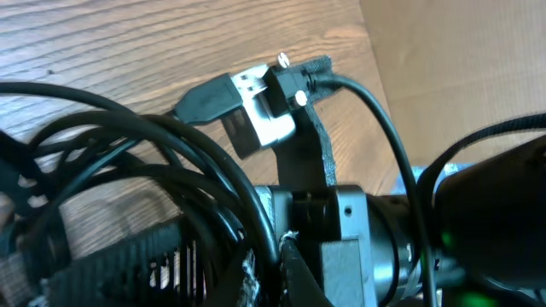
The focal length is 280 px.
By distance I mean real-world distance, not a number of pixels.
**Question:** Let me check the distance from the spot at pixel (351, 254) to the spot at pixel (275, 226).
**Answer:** The actual distance between the spot at pixel (351, 254) and the spot at pixel (275, 226) is close to 30 mm.

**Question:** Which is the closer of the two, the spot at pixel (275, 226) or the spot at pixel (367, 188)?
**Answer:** Weighing the spot at pixel (275, 226) against the spot at pixel (367, 188) for camera distance, the nearer is the spot at pixel (275, 226).

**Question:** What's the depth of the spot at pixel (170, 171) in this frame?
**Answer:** From the viewpoint of this photo, the spot at pixel (170, 171) is 108 mm away.

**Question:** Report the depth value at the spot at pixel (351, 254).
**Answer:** Seen from the camera, the spot at pixel (351, 254) lies at a depth of 94 mm.

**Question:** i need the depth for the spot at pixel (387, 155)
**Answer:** Relative to the camera, the spot at pixel (387, 155) sits at a depth of 734 mm.

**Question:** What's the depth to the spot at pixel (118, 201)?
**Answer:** The picture puts the spot at pixel (118, 201) at a depth of 235 mm.

